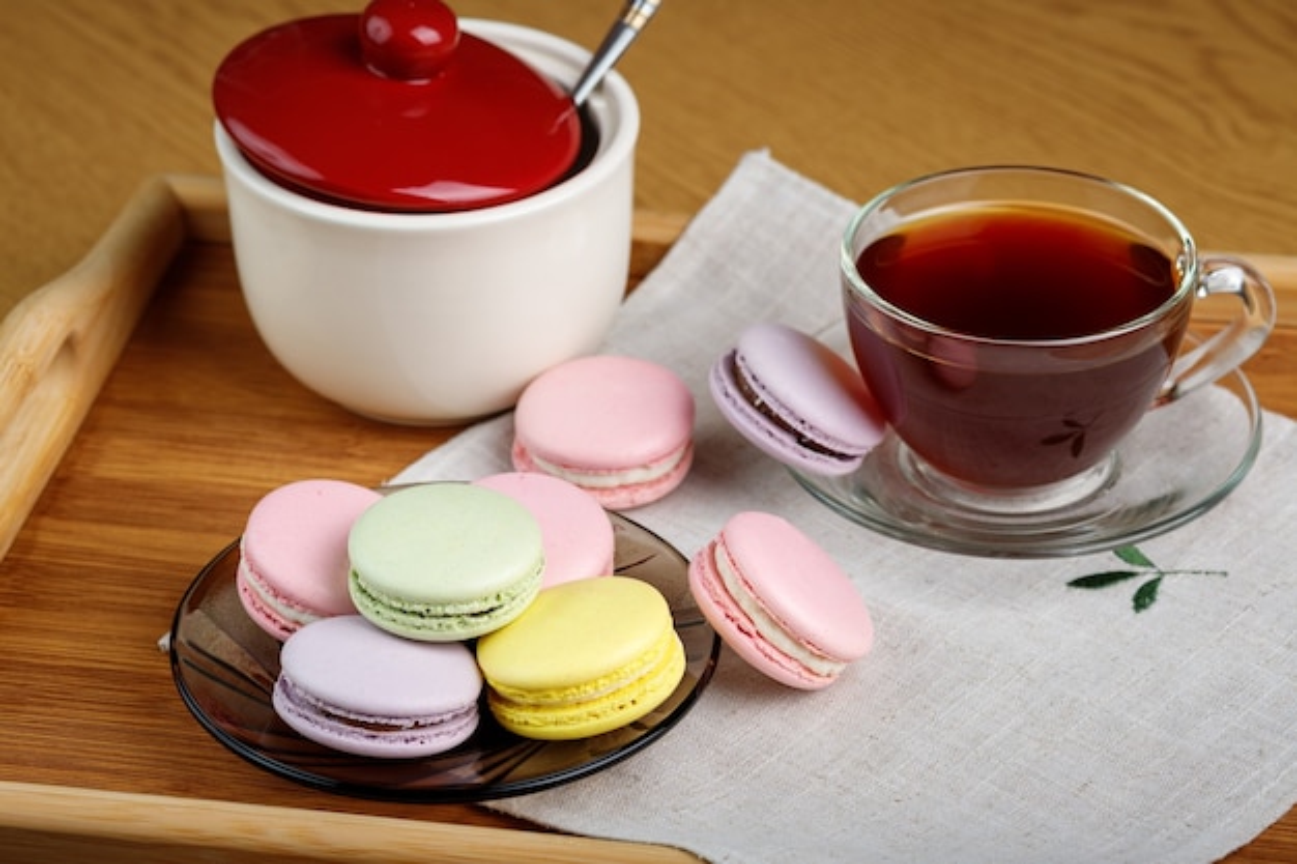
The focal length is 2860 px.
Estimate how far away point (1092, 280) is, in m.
0.775
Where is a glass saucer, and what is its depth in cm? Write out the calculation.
Position in the image: (452, 775)
Endpoints: (183, 697), (701, 693)
Span in pixels = sqrt((701 - 183)^2 + (697 - 693)^2) = 518 px
True span ≈ 12.2 cm
Distance from the camera = focal length * true span / span in pixels = 2860 * 12.2 / 518 = 67.4 cm
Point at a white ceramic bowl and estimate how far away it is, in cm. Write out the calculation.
Position in the image: (440, 274)
Endpoints: (262, 336), (630, 208)
Span in pixels = sqrt((630 - 262)^2 + (336 - 208)^2) = 390 px
True span ≈ 10.7 cm
Distance from the camera = focal length * true span / span in pixels = 2860 * 10.7 / 390 = 78.5 cm
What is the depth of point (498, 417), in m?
0.825
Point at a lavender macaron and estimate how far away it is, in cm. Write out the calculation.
Position in the image: (376, 690)
Endpoints: (280, 674), (477, 707)
Span in pixels = sqrt((477 - 280)^2 + (707 - 674)^2) = 200 px
True span ≈ 4.6 cm
Distance from the camera = focal length * true span / span in pixels = 2860 * 4.6 / 200 = 65.8 cm
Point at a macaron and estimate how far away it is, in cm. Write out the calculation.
Position in the image: (583, 659)
Endpoints: (487, 695), (674, 628)
Span in pixels = sqrt((674 - 487)^2 + (695 - 628)^2) = 199 px
True span ≈ 4.6 cm
Distance from the camera = focal length * true span / span in pixels = 2860 * 4.6 / 199 = 66.1 cm
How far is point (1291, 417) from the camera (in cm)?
82.8
